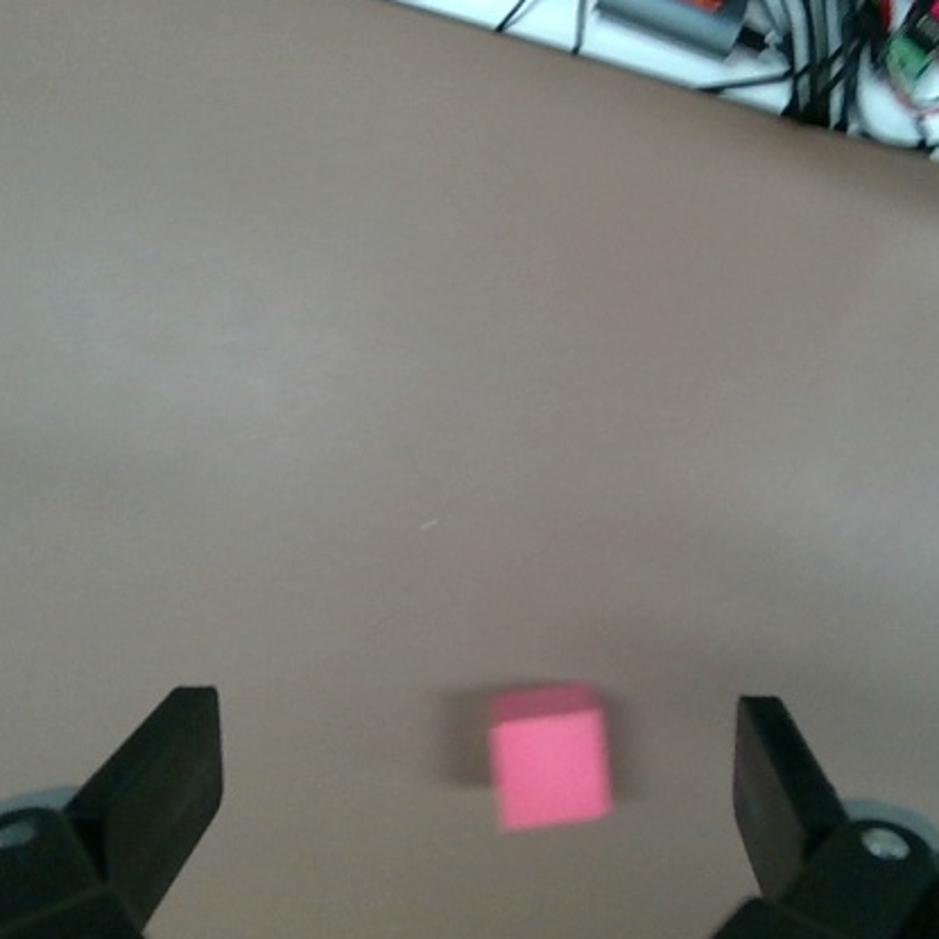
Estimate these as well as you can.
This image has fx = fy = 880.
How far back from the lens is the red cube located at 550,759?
approx. 0.492 metres
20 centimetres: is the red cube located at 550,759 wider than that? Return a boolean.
false
